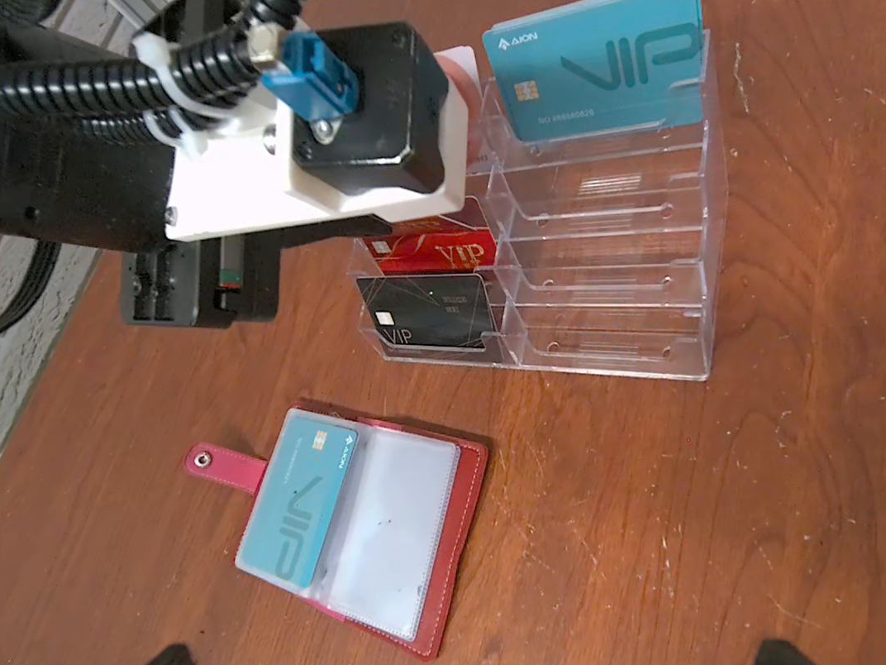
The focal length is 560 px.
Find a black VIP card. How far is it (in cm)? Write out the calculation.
Location: (431, 311)
Opposite edges: (425, 274), (426, 346)
Size in pixels = √((426 − 425)² + (346 − 274)²) = 72 px
True size ≈ 4.4 cm
Distance from the camera = focal length × true size ÷ size in pixels = 560 × 4.4 ÷ 72 = 34.2 cm
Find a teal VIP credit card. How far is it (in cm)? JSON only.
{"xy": [293, 510], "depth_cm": 33.4}
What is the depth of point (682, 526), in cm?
25.1
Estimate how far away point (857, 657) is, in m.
0.21
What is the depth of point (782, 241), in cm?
27.8
